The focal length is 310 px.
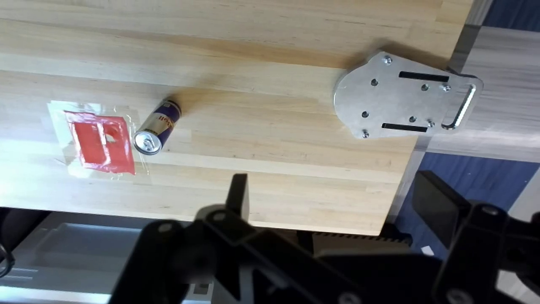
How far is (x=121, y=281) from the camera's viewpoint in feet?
0.281

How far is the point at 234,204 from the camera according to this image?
0.419ft

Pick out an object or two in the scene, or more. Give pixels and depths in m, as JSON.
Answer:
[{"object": "metal plate", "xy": [392, 99], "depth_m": 0.618}, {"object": "can", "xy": [159, 126], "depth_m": 0.544}]

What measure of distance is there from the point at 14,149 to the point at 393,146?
0.851 metres

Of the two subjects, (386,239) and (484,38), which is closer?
(484,38)

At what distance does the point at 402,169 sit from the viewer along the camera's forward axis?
0.718 meters

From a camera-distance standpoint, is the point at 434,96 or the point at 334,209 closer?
the point at 434,96

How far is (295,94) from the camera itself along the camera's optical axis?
627 millimetres

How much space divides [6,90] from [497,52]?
168.1cm

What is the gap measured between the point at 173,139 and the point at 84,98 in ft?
0.631

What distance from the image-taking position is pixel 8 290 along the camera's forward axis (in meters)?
1.270

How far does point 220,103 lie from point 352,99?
10.63 inches

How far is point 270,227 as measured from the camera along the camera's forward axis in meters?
0.849

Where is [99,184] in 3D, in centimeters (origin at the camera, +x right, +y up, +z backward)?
(-42.4, -7.8, -76.4)

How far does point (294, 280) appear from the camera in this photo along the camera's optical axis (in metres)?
0.078

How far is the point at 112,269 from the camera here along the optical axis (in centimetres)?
138.5

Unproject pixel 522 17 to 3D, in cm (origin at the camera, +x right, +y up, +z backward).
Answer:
(100.7, 54.3, -124.3)

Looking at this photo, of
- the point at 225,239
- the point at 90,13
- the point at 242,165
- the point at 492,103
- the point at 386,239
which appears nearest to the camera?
the point at 225,239
